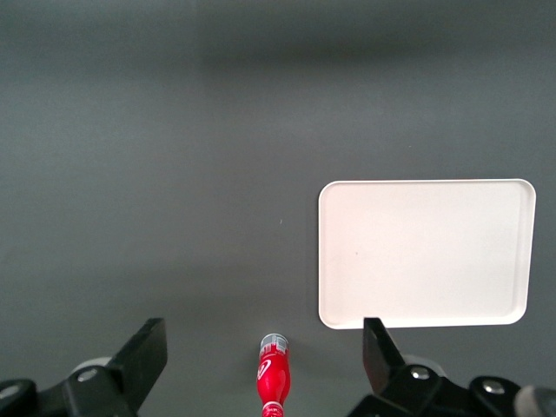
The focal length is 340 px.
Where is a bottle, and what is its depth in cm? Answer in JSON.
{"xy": [273, 373], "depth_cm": 51.2}
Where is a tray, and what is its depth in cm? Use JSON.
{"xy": [426, 252], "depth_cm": 59.9}
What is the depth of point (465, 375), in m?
0.634
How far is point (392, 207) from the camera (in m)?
0.588
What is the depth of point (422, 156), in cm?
57.8
